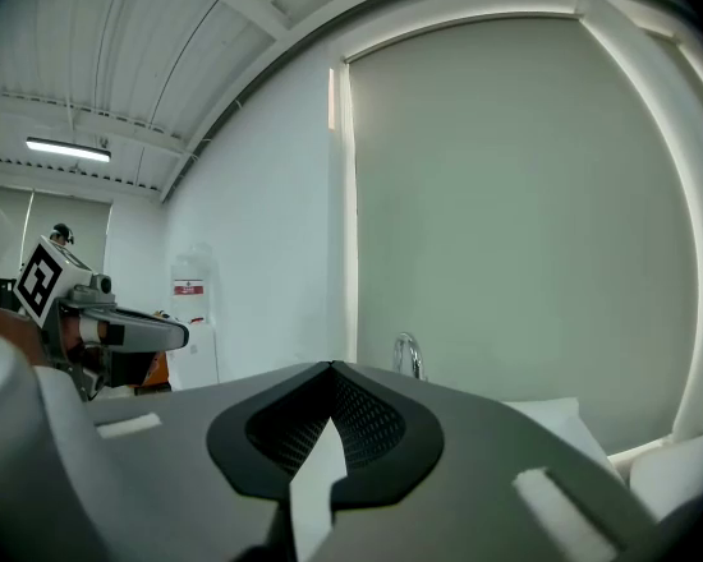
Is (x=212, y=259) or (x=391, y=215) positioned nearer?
(x=391, y=215)

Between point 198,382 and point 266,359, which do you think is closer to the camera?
point 266,359

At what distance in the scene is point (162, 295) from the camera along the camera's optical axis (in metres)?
2.246

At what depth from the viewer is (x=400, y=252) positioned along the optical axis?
0.687 metres

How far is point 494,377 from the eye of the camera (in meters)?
0.519

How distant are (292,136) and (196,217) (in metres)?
1.328

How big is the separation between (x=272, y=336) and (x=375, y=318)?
0.448 metres

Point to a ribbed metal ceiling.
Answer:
(92, 53)

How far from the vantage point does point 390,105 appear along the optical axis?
0.693 m

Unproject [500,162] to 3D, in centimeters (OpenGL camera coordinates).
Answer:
(51.5, 39.1, -50.7)

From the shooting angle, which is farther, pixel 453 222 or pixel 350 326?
pixel 350 326

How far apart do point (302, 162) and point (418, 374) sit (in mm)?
863

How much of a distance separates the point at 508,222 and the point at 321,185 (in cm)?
65.8

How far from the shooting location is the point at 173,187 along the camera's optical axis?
7.426 feet

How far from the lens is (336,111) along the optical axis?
2.370ft

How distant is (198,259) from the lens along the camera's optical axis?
1.091 m

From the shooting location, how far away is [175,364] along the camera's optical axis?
90.1 cm

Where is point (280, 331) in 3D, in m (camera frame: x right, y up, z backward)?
(-0.294, -0.214, -0.765)
